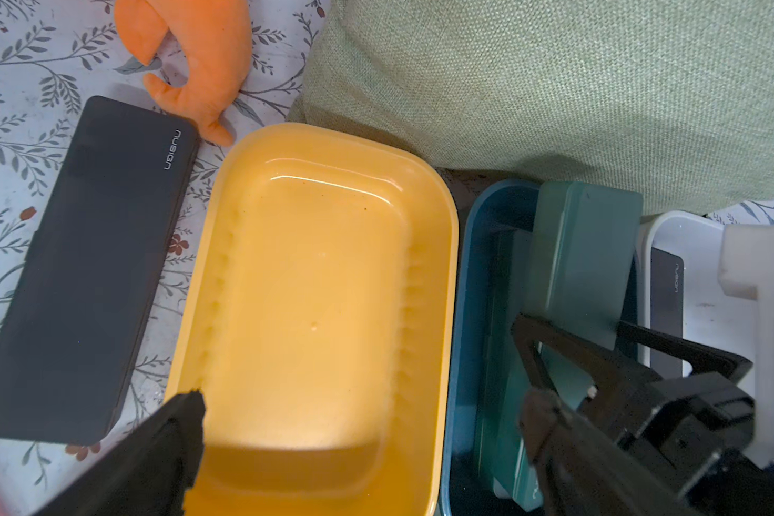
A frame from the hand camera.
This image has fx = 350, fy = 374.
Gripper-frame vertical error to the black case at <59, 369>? It's 86 mm down in the gripper's frame.
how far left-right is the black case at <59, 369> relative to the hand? My estimate is 188 mm left.
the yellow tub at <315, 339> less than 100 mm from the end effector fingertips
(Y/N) N.
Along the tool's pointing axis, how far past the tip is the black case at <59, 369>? Roughly 87 mm.
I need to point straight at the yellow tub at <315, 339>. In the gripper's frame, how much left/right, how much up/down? It's 43 mm left and 112 mm down.
